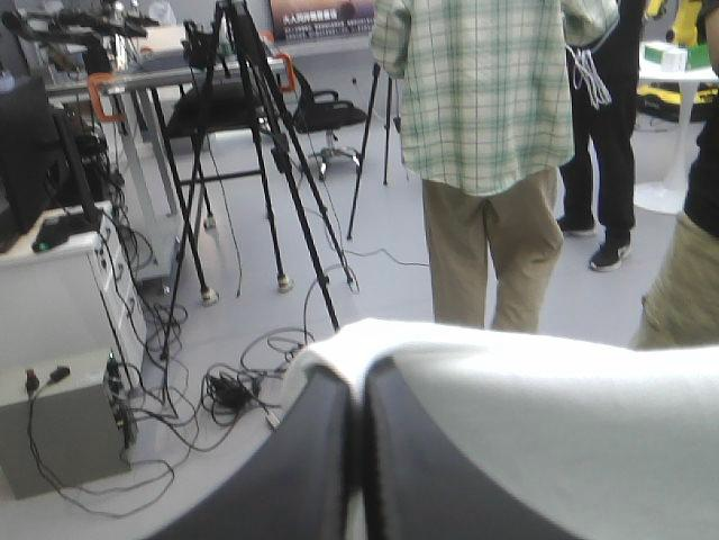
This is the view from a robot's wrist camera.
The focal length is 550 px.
Based on this photo, what's the distance between the spot at pixel (444, 96) and the spot at pixel (628, 199), in metres? Tell me briefly.
Just about 1.54 m.

Given the spot at pixel (425, 469) and the spot at pixel (44, 500), return the one closer to the camera. Answer in a sentence.
The spot at pixel (425, 469) is the nearer one.

I want to know how far the spot at pixel (93, 403) is from the camera. [metres] Tell me briefly.
Looks like 1.61 m.

